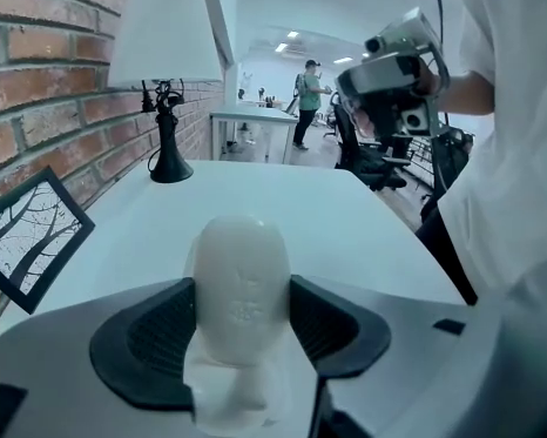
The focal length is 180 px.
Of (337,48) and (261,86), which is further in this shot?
(261,86)

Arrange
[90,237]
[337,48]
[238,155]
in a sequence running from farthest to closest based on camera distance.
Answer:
[337,48]
[238,155]
[90,237]

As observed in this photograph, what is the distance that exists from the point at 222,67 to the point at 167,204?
95.08 inches

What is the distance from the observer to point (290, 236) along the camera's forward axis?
0.254 metres

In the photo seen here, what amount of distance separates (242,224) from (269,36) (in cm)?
583.7

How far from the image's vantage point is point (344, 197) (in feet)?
1.208

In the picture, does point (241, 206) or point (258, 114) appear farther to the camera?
point (258, 114)

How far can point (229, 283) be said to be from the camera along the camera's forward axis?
9.0 cm

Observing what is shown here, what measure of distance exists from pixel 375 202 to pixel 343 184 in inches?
3.35

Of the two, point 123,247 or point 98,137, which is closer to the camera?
point 123,247

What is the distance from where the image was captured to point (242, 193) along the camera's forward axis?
1.062 feet

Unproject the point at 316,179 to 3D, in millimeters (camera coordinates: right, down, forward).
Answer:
(105, -95, 423)

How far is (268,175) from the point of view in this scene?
0.400 m

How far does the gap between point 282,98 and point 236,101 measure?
121.41 inches

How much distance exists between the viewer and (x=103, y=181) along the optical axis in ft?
0.799

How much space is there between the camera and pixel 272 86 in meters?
4.592

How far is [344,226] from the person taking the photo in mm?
292

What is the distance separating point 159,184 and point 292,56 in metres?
6.131

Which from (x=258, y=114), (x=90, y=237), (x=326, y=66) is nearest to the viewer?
(x=90, y=237)

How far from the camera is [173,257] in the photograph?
0.189m

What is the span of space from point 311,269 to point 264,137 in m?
3.361

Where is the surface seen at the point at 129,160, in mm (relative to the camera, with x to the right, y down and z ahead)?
(-341, -135, 322)

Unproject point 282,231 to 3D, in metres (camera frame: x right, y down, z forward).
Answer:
(0.013, 0.019, 0.259)
